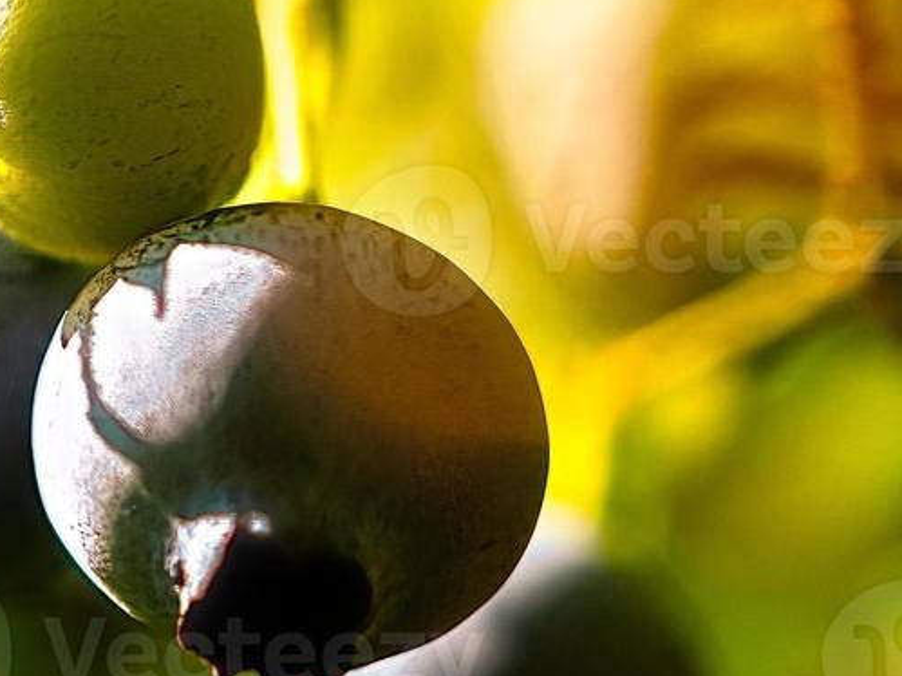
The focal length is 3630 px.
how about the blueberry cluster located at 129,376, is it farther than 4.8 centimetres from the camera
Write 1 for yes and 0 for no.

1

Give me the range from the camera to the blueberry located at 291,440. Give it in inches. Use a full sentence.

The estimated depth of the blueberry located at 291,440 from the camera is 3.8 inches.

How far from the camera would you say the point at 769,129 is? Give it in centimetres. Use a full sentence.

Measured from the camera, the point at 769,129 is 15.4 centimetres away.

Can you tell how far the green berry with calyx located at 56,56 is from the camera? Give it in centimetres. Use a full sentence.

From the lens, the green berry with calyx located at 56,56 is about 10.0 centimetres away.

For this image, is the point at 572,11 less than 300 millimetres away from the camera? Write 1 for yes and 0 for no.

1

